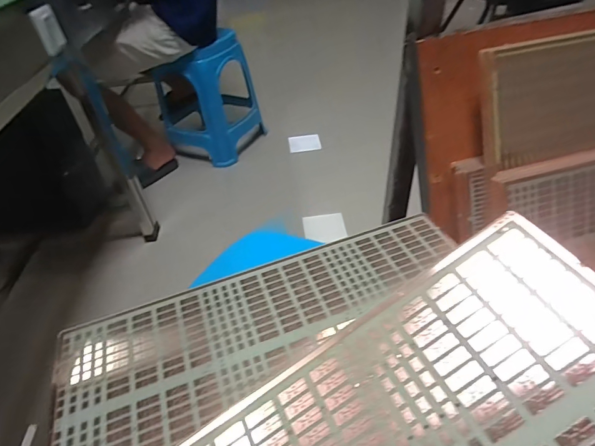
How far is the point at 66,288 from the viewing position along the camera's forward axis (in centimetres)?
105.7

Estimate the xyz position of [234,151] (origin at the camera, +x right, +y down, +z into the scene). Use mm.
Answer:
(-256, -292, 1569)

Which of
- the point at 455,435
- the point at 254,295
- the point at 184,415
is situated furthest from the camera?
the point at 254,295

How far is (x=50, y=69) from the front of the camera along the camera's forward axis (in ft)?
2.869

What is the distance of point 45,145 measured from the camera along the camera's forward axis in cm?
105.4

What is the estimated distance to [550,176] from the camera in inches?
21.94

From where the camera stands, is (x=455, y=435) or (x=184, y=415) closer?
(x=455, y=435)

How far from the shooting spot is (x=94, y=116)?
3.300ft

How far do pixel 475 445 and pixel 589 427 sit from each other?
0.213 ft

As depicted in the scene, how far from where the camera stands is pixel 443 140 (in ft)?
2.006

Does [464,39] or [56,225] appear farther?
[56,225]

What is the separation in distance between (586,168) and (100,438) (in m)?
0.710

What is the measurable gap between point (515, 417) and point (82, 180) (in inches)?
49.12

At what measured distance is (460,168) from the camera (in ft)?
1.993

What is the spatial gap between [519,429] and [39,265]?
1.135m

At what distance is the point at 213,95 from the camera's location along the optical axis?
4.584 ft

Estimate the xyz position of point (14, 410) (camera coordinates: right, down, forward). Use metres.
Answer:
(-0.652, 0.431, 0.886)

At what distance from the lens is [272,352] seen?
17.20 inches

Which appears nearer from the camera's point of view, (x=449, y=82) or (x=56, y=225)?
(x=449, y=82)

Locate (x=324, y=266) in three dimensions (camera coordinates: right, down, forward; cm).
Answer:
(3.6, 5.9, 52.1)

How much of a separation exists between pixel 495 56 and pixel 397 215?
0.379m

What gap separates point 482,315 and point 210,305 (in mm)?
406

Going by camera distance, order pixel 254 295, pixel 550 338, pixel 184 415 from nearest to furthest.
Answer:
pixel 184 415
pixel 254 295
pixel 550 338
